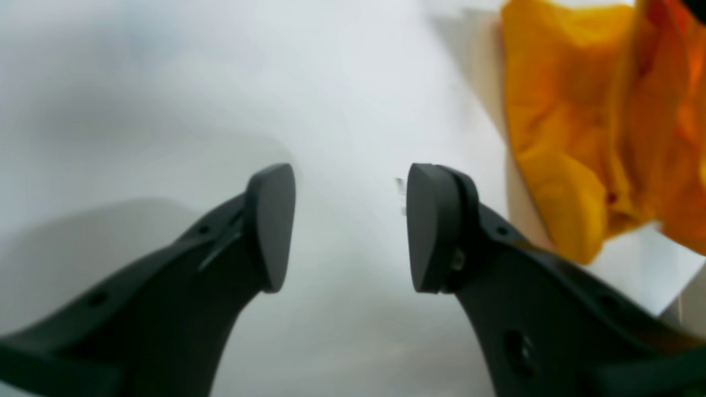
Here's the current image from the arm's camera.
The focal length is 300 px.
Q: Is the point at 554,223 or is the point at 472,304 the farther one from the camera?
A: the point at 554,223
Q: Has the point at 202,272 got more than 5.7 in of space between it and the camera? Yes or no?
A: no
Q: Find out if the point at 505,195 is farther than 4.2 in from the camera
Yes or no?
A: yes
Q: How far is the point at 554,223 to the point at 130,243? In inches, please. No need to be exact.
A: 10 in
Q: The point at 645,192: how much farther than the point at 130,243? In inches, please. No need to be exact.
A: 4 in
